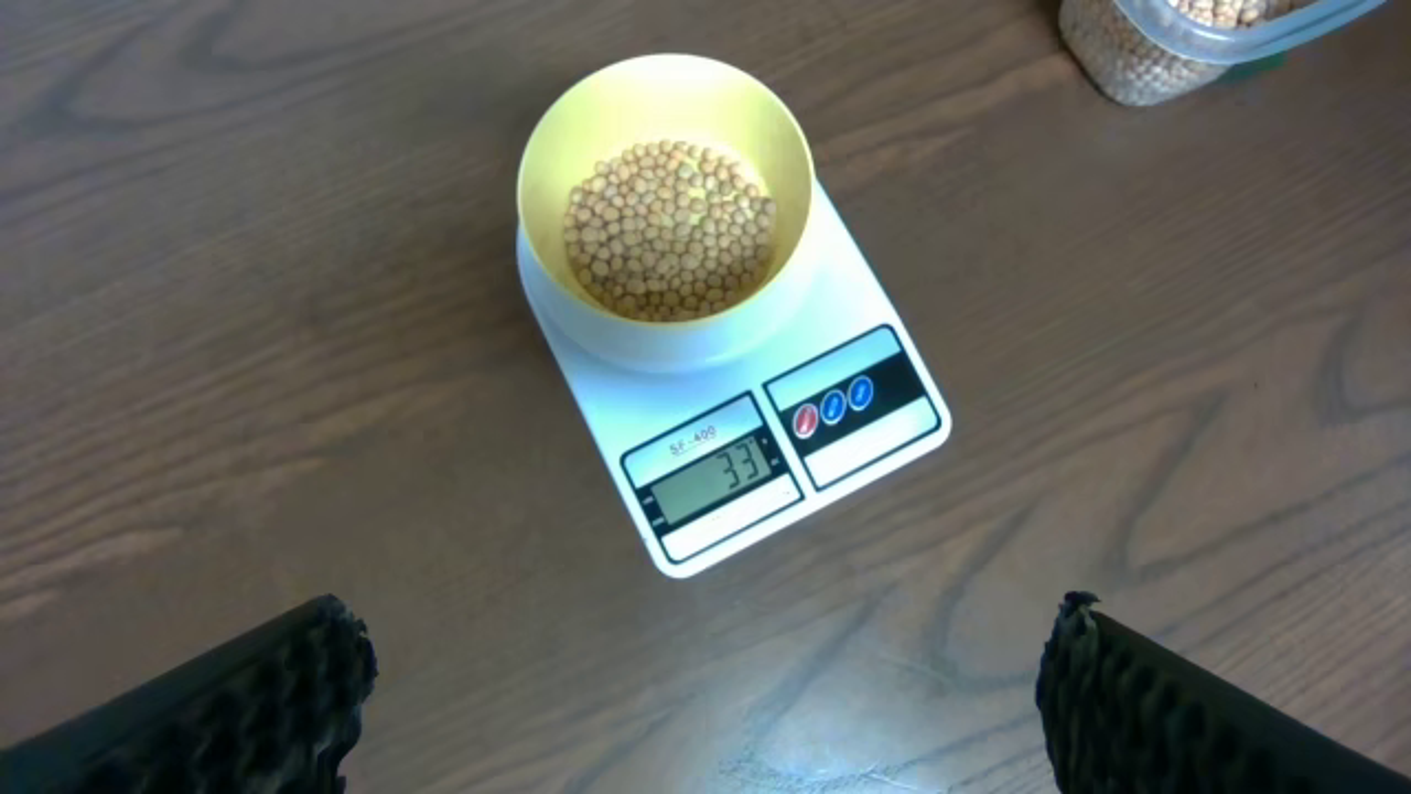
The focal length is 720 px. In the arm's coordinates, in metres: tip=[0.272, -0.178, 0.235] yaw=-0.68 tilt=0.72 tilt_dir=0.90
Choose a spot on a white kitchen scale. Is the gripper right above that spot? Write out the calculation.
White kitchen scale: at (746, 440)
Going straight down, the gripper lands at: (710, 608)
Offset right in the image: about 0.016 m
Offset up in the image: about 0.074 m
Image right, in the arm's axes = (cos(yaw), sin(yaw)) = (cos(-0.68), sin(-0.68)) = (0.778, -0.629)
Image up, in the arm's axes = (-sin(yaw), cos(yaw)) = (0.629, 0.778)
Move = offset right * image right + offset up * image up = 0.016 * (0.778, -0.629) + 0.074 * (0.629, 0.778) = (0.059, 0.048) m
Target = tip + move = (0.272, -0.178) + (0.059, 0.048) = (0.331, -0.130) m
Length of the move = sqrt(0.059^2 + 0.048^2) = 0.076 m
Lined up (within 0.02 m)? 0.076 >= 0.02, so no
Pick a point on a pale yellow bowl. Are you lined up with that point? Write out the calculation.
Pale yellow bowl: at (664, 98)
Going straight down, the gripper lands at: (710, 608)
Offset right in the image: about -0.021 m
Offset up in the image: about 0.214 m
Image right, in the arm's axes = (cos(yaw), sin(yaw)) = (cos(-0.68), sin(-0.68)) = (0.778, -0.629)
Image up, in the arm's axes = (-sin(yaw), cos(yaw)) = (0.629, 0.778)
Move = offset right * image right + offset up * image up = -0.021 * (0.778, -0.629) + 0.214 * (0.629, 0.778) = (0.118, 0.180) m
Target = tip + move = (0.272, -0.178) + (0.118, 0.180) = (0.390, 0.002) m
Length of the move = sqrt(0.118^2 + 0.180^2) = 0.215 m
Lined up (within 0.02 m)? 0.215 >= 0.02, so no
